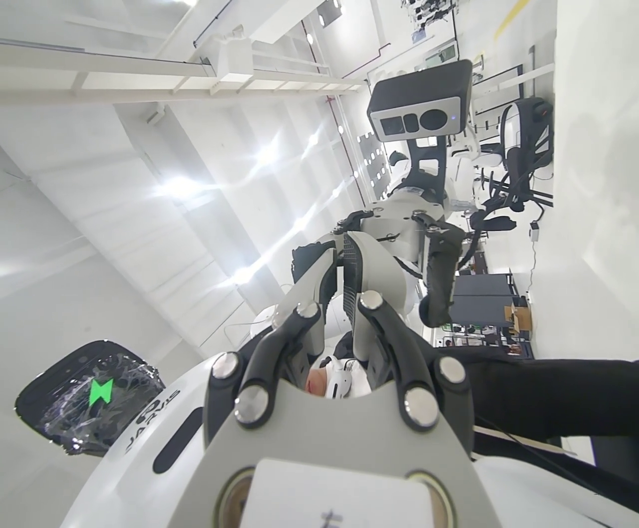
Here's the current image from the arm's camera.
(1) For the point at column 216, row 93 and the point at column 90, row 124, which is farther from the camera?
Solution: the point at column 216, row 93
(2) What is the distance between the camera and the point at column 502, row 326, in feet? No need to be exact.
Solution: 12 feet
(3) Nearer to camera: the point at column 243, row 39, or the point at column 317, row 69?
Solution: the point at column 243, row 39
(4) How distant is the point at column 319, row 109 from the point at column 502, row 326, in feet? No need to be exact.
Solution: 22 feet
